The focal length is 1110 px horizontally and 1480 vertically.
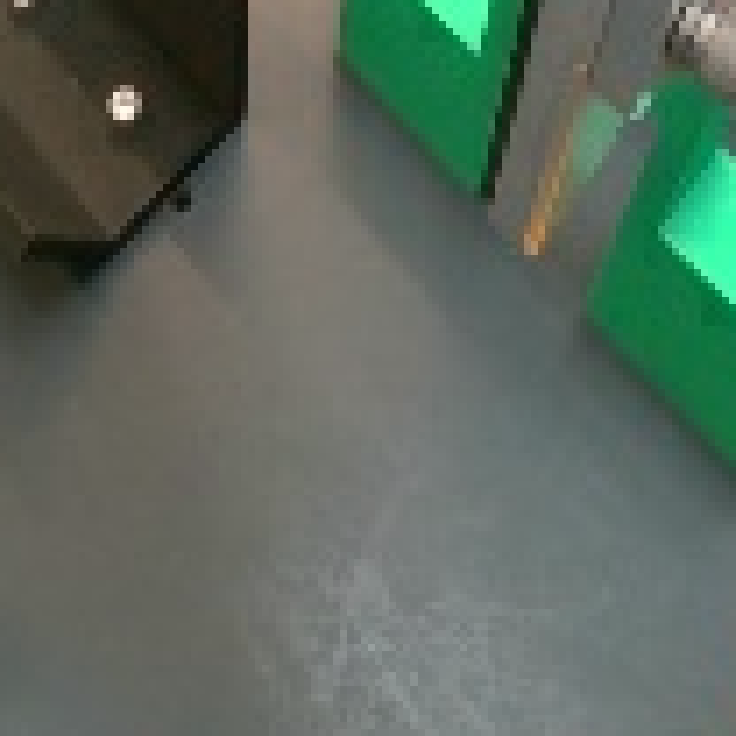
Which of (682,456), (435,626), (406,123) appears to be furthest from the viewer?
(406,123)

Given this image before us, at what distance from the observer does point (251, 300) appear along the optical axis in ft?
1.084

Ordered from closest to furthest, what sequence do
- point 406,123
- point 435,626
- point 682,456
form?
1. point 435,626
2. point 682,456
3. point 406,123

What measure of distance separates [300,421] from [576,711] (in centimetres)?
9.1

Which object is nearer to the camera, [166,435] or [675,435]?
[166,435]

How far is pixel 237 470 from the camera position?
1.021 ft

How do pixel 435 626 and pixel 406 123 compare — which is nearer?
pixel 435 626

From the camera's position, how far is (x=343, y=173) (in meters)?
0.349

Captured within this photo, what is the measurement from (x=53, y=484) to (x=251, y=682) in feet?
0.221

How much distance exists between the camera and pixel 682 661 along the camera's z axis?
1.015 feet

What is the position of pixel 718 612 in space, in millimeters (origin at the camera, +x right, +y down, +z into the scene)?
(92, 47, 316)

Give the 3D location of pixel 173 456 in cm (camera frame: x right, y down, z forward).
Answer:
(-5.5, 1.8, 31.1)

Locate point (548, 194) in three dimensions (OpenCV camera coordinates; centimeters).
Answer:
(2.2, -1.7, 14.2)

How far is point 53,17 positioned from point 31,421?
0.107 metres

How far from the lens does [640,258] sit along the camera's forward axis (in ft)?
1.025

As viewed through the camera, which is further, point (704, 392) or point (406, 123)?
point (406, 123)

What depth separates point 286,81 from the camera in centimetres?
36.0

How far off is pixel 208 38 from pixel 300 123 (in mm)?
41

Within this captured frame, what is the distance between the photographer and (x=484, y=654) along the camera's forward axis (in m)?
0.303

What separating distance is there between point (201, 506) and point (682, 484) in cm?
13.4

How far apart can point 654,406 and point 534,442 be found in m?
0.037

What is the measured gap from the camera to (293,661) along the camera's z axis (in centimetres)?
29.6

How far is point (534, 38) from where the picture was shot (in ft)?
0.422
